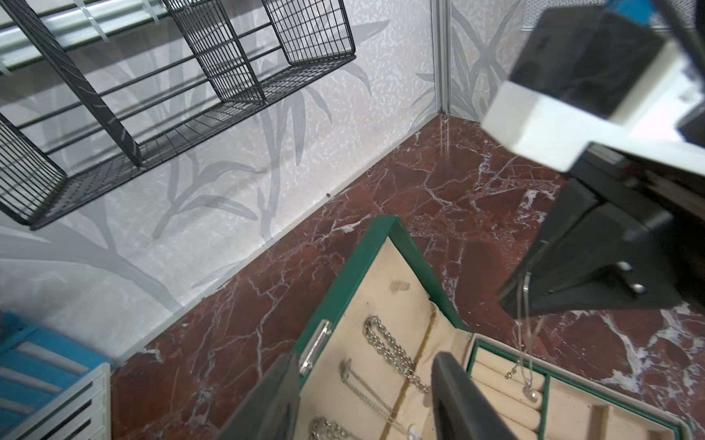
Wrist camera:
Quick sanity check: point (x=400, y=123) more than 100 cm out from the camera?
nope
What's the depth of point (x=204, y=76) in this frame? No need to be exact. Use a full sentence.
The range from the camera to point (x=204, y=76) is 42 cm.
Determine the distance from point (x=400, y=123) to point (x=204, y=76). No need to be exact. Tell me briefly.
Straight-line distance, point (x=400, y=123) to point (x=204, y=76): 48 cm.
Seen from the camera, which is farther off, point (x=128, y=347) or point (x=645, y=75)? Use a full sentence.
Looking at point (x=128, y=347) and point (x=645, y=75), the one further back is point (x=128, y=347).
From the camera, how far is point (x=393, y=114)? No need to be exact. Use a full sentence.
Point (x=393, y=114) has a depth from the camera of 71 cm.
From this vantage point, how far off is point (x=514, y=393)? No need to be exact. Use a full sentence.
Relative to the camera, point (x=514, y=393) sits at a depth of 26 cm.
